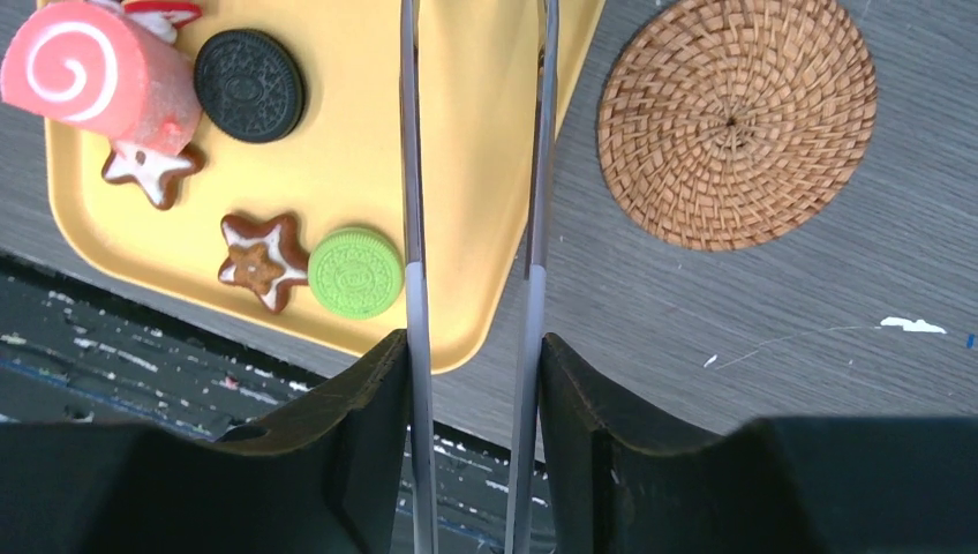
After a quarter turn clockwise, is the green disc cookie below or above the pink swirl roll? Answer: below
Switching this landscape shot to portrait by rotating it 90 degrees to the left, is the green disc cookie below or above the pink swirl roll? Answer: above
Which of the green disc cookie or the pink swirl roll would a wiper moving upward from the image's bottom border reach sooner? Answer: the green disc cookie
